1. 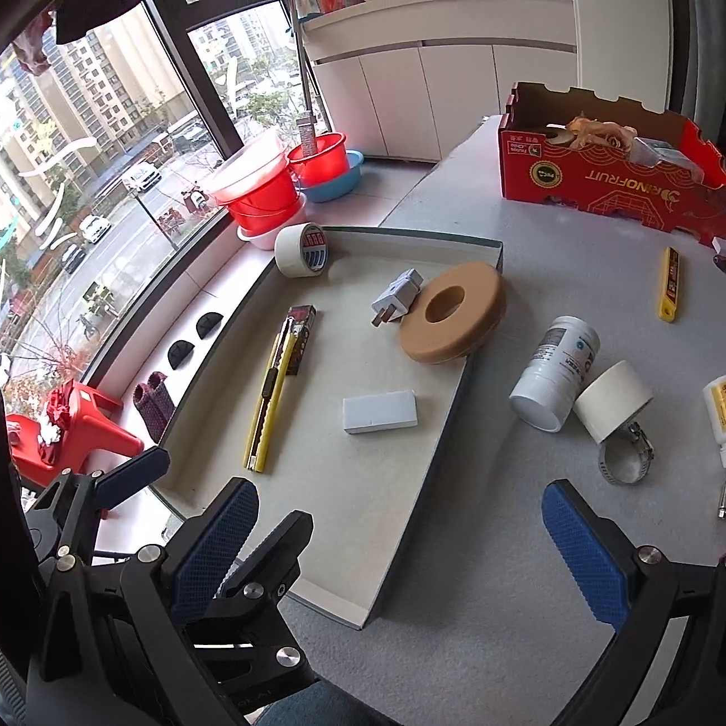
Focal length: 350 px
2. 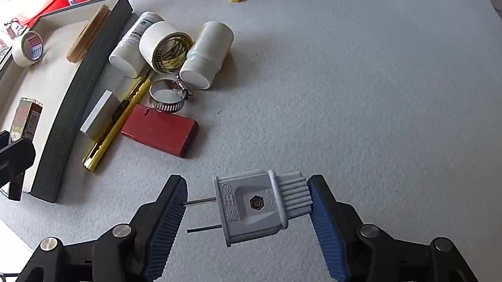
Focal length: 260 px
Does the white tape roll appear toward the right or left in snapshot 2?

left

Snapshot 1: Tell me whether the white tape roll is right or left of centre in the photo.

right

